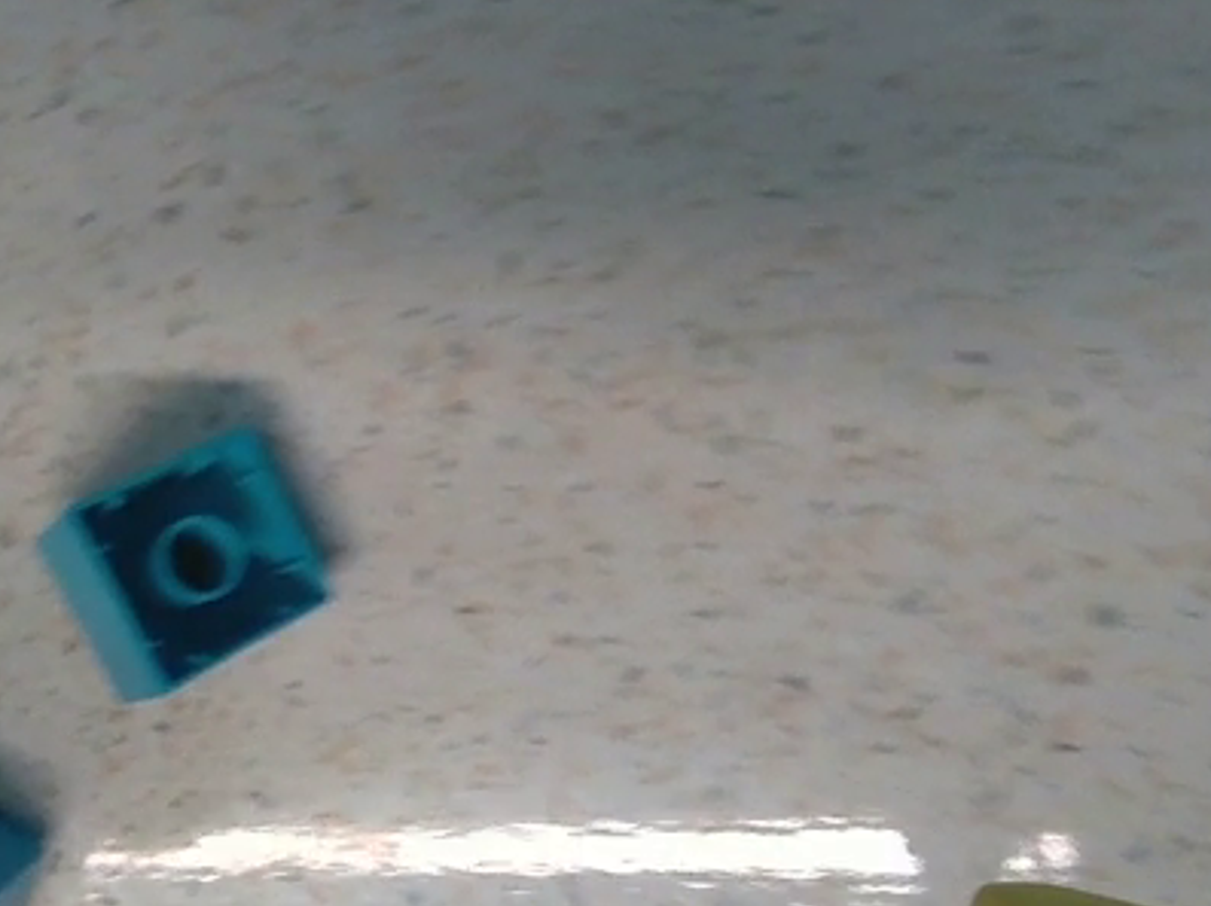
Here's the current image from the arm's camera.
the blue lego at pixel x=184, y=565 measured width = 3.8 centimeters
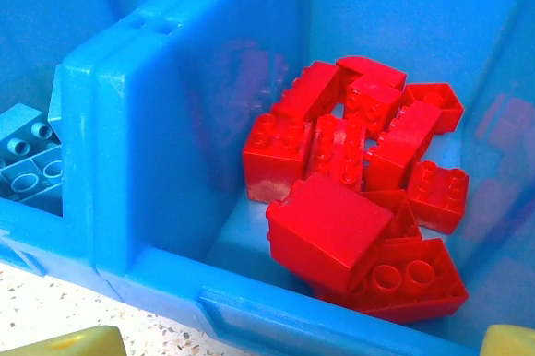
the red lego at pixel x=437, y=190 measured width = 3.1 centimeters
